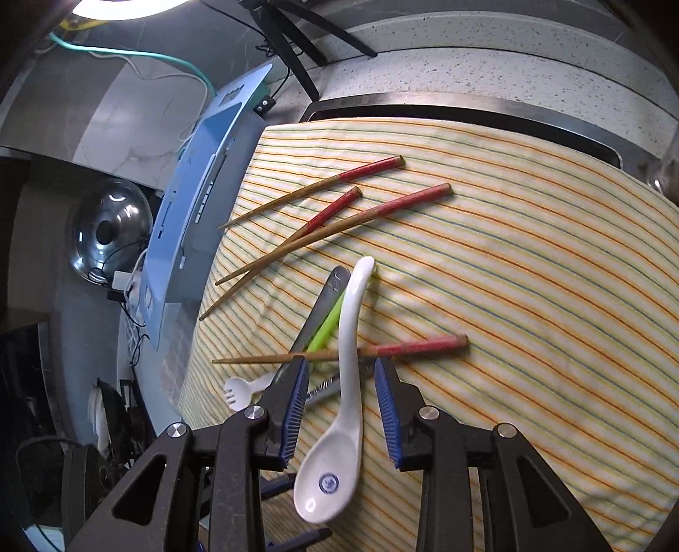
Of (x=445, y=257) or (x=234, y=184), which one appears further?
(x=234, y=184)

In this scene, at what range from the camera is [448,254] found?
12.9cm

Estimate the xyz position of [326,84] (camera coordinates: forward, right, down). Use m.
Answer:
(0.273, -0.020, -0.287)

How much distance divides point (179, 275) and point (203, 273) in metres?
0.033

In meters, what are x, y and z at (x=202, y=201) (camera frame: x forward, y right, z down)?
(0.239, -0.148, -0.100)

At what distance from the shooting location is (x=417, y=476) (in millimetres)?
116

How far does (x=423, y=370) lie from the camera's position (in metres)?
0.127

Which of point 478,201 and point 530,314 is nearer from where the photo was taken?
point 530,314

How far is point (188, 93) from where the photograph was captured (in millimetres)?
402

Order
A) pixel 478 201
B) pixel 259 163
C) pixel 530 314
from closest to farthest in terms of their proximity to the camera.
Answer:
pixel 530 314 → pixel 478 201 → pixel 259 163

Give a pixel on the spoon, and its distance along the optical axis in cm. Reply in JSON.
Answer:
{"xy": [340, 425], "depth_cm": 14.3}

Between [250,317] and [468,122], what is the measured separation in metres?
0.250

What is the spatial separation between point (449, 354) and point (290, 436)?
85 mm

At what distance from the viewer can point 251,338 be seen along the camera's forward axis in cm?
21.4

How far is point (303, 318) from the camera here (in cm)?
18.3

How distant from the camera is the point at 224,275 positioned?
25.2 cm

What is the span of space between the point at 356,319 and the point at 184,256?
0.219 meters

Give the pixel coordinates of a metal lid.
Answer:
[110, 229]

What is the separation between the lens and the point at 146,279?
32.0 centimetres
